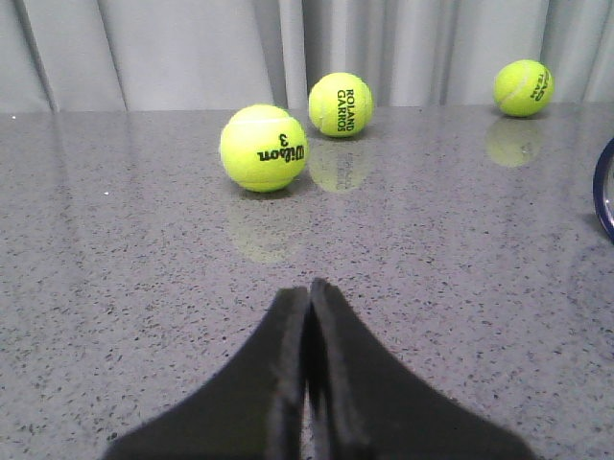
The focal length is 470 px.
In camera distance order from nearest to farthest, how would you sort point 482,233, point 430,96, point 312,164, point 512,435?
point 512,435 → point 482,233 → point 312,164 → point 430,96

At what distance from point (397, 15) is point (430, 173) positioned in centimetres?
28.9

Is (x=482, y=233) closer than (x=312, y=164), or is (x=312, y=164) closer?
(x=482, y=233)

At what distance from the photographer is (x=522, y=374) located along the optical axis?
203mm

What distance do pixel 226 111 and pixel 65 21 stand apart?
0.216 m

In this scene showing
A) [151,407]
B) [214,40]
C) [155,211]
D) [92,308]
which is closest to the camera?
[151,407]

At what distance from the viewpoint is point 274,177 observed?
0.355m

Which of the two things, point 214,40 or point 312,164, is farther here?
point 214,40

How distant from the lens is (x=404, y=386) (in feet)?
0.240

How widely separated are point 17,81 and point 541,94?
0.642m

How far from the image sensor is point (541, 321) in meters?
0.234

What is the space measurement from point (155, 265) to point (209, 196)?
0.101 meters

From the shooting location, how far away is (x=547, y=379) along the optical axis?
7.84 inches

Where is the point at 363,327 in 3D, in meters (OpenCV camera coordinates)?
(0.011, 0.024, 0.096)

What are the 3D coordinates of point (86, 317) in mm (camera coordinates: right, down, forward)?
(-113, 56, 242)

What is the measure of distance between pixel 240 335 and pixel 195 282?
0.182 feet

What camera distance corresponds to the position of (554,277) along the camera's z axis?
268mm

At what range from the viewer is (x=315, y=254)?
0.293 m

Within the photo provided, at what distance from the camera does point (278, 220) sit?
335mm

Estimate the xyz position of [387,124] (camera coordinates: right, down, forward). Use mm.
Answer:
(94, -101, 561)

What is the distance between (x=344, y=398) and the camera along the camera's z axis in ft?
0.231

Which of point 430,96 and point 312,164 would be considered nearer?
point 312,164

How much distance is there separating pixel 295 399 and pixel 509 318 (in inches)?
7.44
